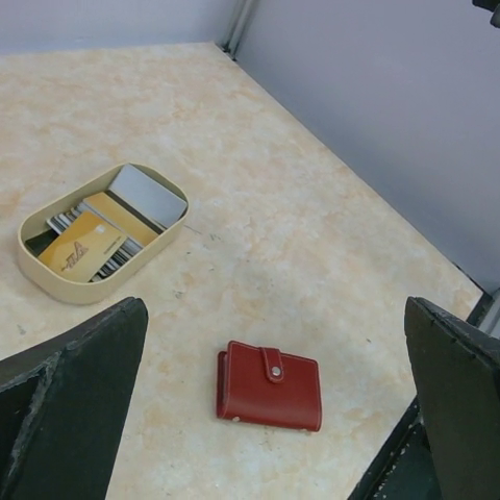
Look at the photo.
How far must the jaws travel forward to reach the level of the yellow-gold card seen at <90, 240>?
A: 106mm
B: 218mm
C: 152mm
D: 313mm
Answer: B
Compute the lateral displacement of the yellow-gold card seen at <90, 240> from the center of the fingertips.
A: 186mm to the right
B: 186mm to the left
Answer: B
